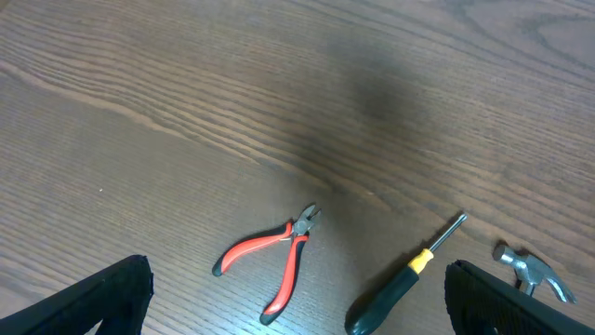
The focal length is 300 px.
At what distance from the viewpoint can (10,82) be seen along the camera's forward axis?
1.105ft

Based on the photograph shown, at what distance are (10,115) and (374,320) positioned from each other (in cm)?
42.6

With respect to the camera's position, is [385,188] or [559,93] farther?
[559,93]

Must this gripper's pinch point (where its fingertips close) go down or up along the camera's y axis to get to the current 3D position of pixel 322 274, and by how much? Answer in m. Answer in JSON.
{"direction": "down", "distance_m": 0.062}

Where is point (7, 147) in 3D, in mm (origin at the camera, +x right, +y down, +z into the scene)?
(-309, -22, 316)

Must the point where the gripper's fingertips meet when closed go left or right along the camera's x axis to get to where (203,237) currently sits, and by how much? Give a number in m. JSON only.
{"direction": "left", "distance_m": 0.091}

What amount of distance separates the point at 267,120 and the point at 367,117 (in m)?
0.104

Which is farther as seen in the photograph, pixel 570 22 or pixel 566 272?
pixel 570 22

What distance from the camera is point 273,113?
31.7 centimetres

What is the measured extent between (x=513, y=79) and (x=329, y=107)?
20.0 centimetres

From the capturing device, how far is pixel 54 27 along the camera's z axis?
355mm

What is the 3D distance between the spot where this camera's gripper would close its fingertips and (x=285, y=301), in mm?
187

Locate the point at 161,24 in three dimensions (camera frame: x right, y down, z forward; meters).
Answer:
(-0.163, -0.168, 0.352)

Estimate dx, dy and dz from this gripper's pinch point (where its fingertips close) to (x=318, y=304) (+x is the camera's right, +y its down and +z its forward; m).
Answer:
(0.017, 0.087, 0.172)

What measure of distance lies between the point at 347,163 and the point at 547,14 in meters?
0.291

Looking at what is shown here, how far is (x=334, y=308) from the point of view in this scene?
0.872 feet

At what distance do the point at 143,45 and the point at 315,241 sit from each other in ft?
0.962

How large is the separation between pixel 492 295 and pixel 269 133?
0.852ft

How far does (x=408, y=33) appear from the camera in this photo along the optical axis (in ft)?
1.113

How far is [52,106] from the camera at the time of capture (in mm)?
327

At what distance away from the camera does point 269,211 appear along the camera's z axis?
290 millimetres

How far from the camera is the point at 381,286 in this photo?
0.269m

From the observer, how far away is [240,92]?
0.325m

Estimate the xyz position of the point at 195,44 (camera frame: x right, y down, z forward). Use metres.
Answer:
(-0.119, -0.141, 0.344)

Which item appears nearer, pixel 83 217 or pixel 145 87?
pixel 83 217
